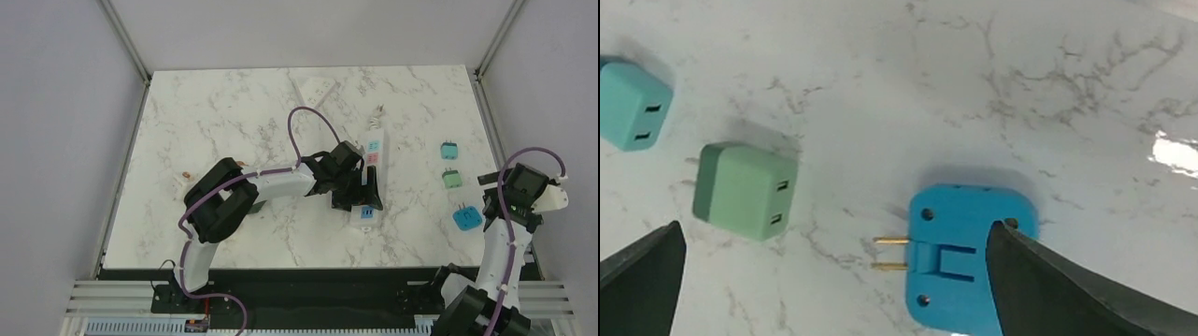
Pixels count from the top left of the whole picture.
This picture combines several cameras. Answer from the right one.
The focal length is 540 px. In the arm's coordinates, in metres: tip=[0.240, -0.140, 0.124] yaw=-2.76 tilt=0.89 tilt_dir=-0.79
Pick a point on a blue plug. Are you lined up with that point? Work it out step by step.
Blue plug: pixel (973, 255)
Where the gripper would land if it went straight down: (931, 196)
Offset right in the image ≈ 0.019 m
Offset up in the image ≈ -0.025 m
Image right, in the arm's axes = (cos(yaw), sin(yaw)) = (cos(-2.76), sin(-2.76)) = (-0.928, -0.372)
Image up, in the arm's axes = (-sin(yaw), cos(yaw)) = (0.372, -0.928)
Move = offset right · image right + offset up · image up = 0.019 · (-0.928, -0.372) + (-0.025) · (0.372, -0.928) = (-0.027, 0.016) m
New position = tip + move = (0.240, -0.140) + (-0.027, 0.016) = (0.213, -0.124) m
Distance to move = √((-0.027)² + 0.016²) = 0.031 m
Lined up (within 0.02 m)? 0.031 ≥ 0.02, so no
